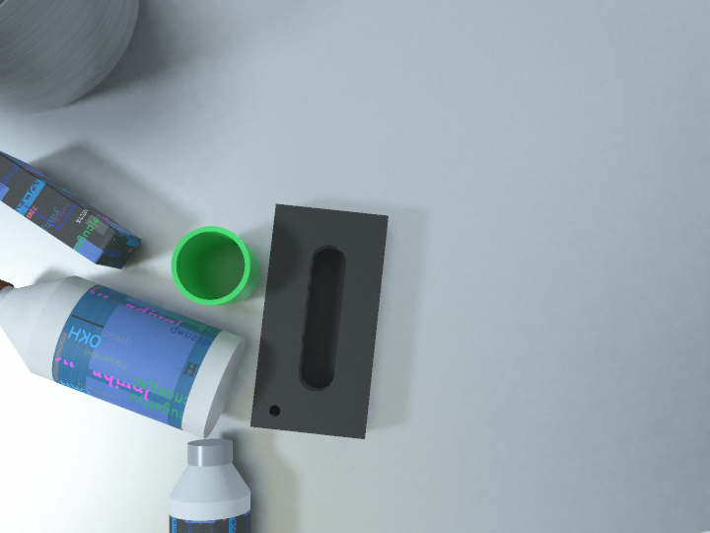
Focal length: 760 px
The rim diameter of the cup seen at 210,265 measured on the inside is 43 millimetres.
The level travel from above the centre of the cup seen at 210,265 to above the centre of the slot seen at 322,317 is 76 millimetres.
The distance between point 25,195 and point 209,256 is 126 millimetres.
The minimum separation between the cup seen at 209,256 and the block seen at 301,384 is 7 millimetres.
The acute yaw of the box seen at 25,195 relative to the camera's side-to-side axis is 33°.
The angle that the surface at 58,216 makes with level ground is 0°.
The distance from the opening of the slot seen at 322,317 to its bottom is 25 millimetres.
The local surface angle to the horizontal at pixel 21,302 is 39°.
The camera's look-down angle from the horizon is 86°.
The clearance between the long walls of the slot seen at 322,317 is 24 millimetres.
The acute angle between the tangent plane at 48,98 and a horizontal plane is 83°.
